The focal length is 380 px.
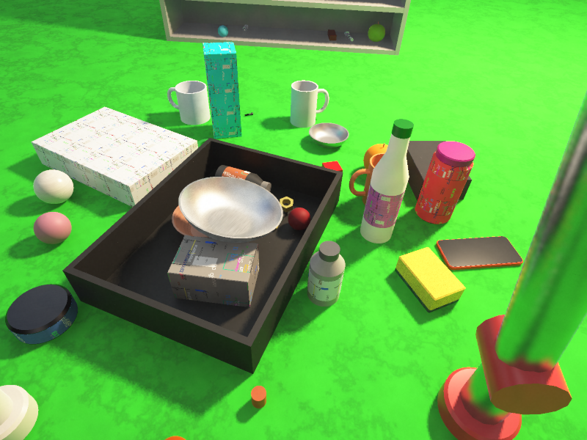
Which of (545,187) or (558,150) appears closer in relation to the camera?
(545,187)

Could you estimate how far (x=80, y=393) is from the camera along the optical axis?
0.49 metres

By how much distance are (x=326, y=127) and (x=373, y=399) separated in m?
0.68

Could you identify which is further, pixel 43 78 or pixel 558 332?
pixel 43 78

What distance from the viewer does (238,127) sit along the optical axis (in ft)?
3.10

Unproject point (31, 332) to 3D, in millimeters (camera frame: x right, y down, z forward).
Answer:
(-357, 154, 517)

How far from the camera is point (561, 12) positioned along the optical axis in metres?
1.97

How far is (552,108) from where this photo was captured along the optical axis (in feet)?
3.77

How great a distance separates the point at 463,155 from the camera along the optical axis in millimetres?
657

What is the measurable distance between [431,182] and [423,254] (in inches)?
5.62

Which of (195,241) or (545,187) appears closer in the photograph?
(195,241)

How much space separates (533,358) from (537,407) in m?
0.07

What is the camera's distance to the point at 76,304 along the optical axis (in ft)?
1.90

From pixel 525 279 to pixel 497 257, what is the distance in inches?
16.20

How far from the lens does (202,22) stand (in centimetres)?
157.4

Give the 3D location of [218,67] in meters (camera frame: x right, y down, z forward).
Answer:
(-0.166, -0.338, 0.837)

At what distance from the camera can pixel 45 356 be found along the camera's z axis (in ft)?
1.73

